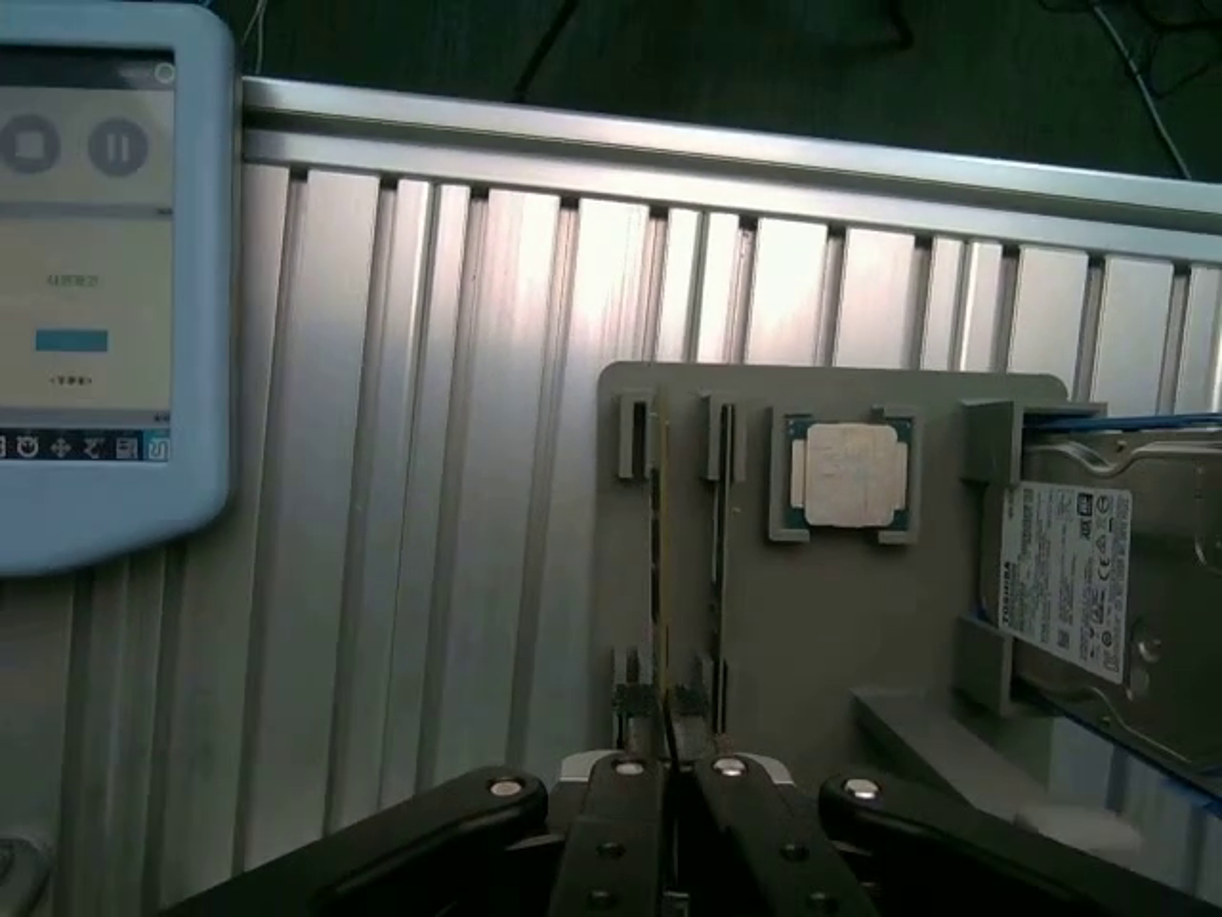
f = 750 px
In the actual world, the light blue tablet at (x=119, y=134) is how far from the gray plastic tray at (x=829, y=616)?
Estimated: 35.5 centimetres.
